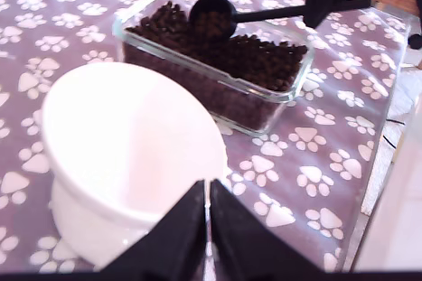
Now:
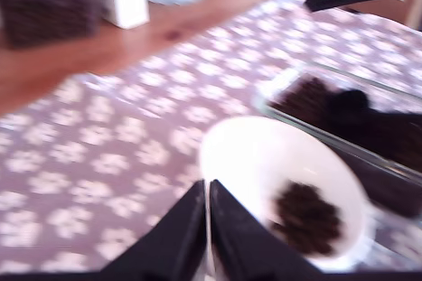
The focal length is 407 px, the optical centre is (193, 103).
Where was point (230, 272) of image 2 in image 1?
on the gripper
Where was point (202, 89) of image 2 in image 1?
[55, 17]
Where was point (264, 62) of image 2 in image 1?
out of view
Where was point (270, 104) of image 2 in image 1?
[130, 30]
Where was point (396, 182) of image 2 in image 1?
[243, 98]
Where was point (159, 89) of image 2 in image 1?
[3, 17]
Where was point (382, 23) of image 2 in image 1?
out of view
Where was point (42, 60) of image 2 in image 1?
out of view
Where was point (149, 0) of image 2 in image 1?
out of view
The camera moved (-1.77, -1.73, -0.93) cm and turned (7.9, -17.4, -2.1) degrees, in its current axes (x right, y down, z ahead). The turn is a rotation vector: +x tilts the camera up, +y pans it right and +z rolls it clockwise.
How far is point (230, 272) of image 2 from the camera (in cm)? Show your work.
Match in image 1: it moves with the camera, so can't triangulate
Depth by eye ≈ 9.2 cm
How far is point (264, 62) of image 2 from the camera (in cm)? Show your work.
Match in image 1: out of view, so can't triangulate
Depth by eye ≈ 59.3 cm
